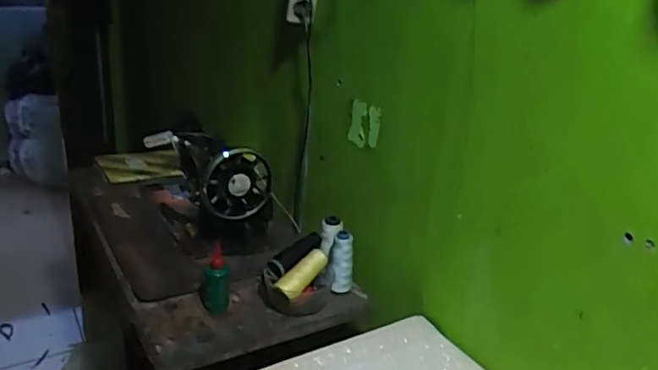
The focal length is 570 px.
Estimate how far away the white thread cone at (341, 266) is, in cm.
102.0
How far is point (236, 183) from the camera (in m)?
1.039
